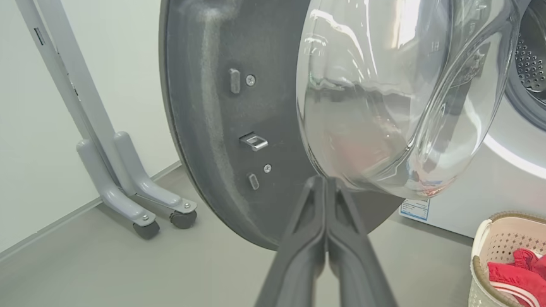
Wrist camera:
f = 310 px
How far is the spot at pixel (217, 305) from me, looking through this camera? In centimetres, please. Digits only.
61.6
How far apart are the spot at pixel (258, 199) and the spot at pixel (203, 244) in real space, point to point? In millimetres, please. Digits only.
551
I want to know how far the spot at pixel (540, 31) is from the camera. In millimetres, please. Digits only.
598
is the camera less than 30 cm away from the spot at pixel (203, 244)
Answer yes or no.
no
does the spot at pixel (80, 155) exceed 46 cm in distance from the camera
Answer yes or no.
yes
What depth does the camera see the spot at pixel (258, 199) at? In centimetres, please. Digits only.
24.6
